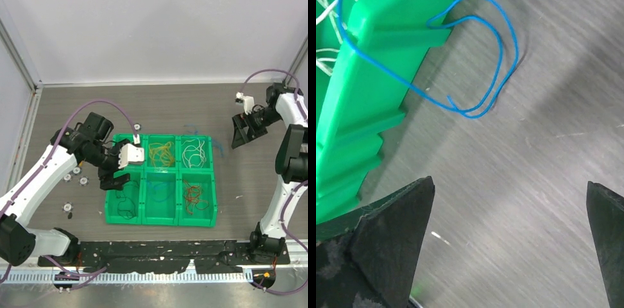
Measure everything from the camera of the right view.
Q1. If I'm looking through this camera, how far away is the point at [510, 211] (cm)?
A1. ~24.6 cm.

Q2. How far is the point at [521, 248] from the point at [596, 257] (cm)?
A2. ~6.9 cm.

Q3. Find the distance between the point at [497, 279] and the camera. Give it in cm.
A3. ~29.5 cm.

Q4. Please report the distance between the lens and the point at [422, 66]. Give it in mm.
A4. ~233 mm.

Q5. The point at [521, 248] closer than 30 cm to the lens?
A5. Yes.

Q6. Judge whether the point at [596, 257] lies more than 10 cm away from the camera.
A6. Yes.

